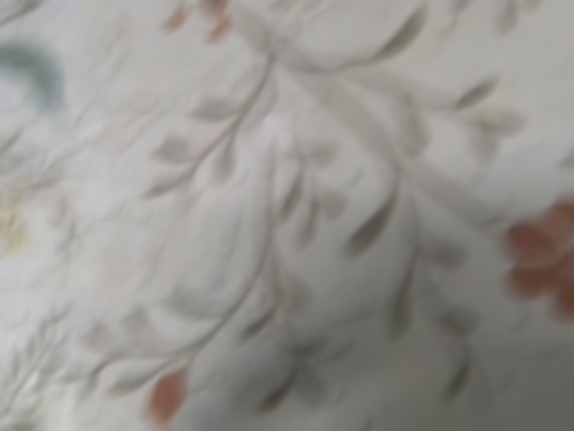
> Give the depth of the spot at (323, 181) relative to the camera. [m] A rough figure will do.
0.11 m.
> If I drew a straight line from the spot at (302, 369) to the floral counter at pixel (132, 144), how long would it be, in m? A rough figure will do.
0.06 m.
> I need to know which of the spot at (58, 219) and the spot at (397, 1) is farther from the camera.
The spot at (58, 219).
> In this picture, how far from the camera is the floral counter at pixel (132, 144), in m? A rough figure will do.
0.13 m.
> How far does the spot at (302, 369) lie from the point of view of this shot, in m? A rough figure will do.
0.11 m.
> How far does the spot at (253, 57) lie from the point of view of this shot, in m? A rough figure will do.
0.12 m.
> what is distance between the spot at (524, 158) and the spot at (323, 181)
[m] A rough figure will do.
0.04 m.
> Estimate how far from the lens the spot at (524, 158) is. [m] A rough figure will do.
0.10 m.
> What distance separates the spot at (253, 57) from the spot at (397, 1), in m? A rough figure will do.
0.03 m.
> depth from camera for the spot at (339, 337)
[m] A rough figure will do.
0.11 m.
